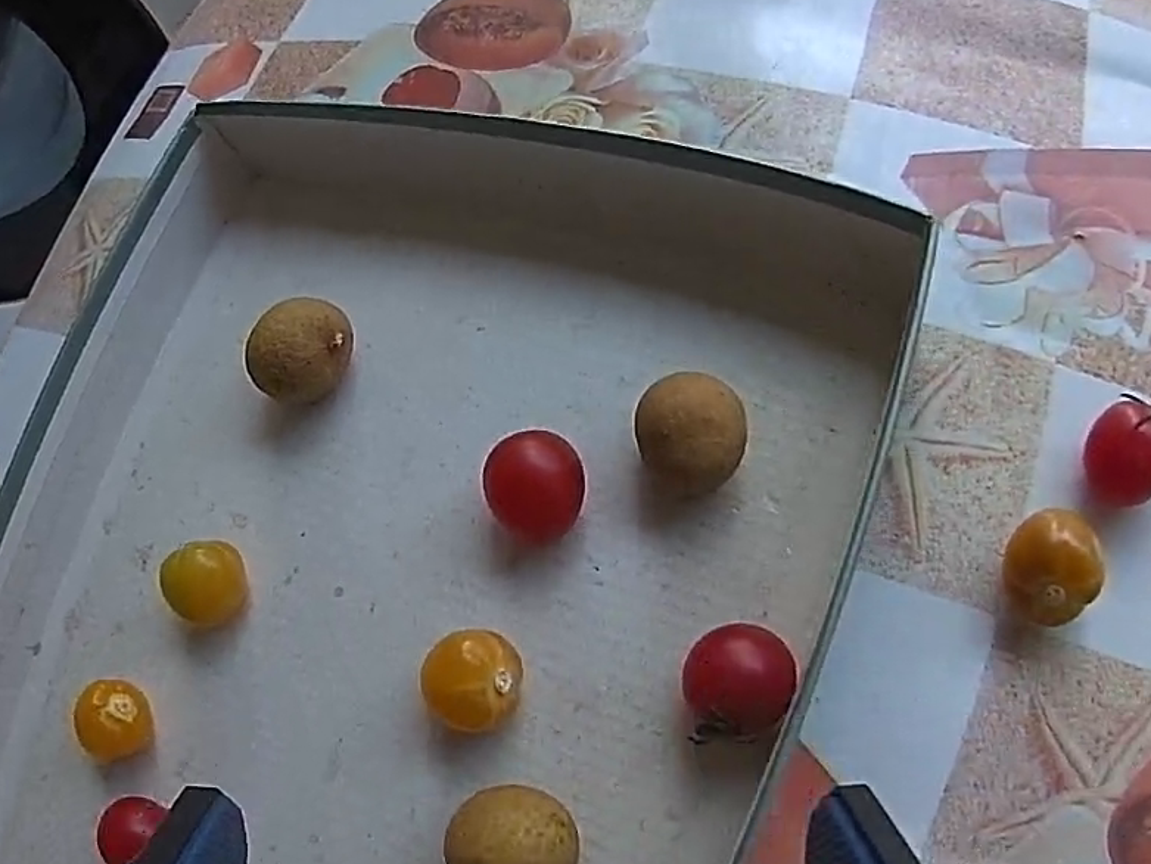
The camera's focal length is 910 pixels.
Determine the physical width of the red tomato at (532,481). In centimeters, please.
2.4 cm
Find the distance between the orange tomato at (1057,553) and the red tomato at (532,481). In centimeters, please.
The distance is about 11.2 cm.
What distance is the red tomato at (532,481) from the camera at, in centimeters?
The camera is 19.5 cm from the red tomato at (532,481).
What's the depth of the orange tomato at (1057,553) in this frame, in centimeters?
I'd say 16.0 cm.
